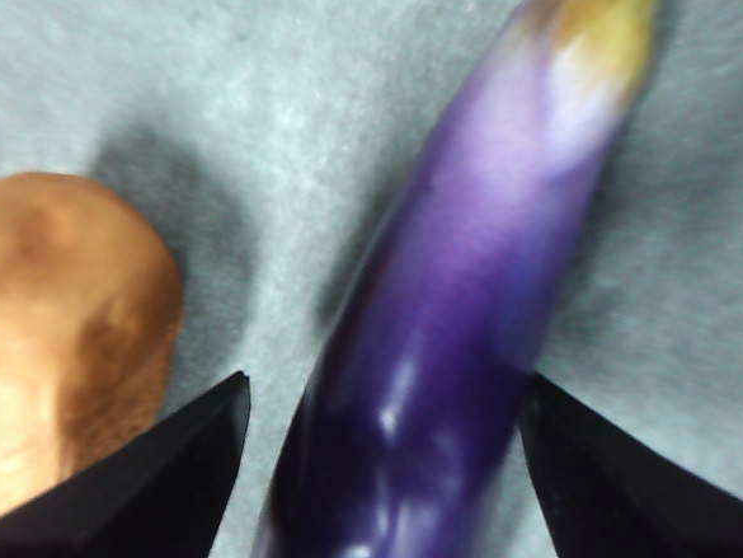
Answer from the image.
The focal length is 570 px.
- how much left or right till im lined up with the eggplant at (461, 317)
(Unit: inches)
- right by 0.5 inches
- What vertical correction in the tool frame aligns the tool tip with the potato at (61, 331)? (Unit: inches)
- up by 0.8 inches
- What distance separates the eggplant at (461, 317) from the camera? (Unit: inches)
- 3.6 inches
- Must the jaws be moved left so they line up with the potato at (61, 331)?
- yes
